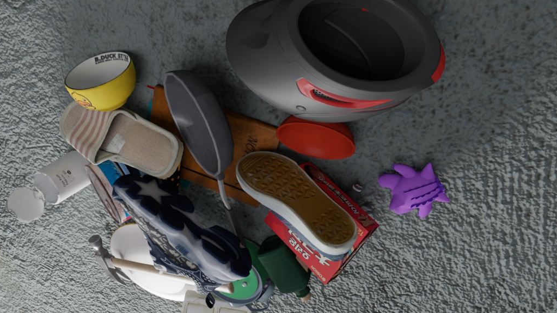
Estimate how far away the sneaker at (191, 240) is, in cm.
84.6
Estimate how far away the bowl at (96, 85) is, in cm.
84.5
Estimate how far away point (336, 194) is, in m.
0.808
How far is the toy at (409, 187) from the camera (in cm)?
76.2
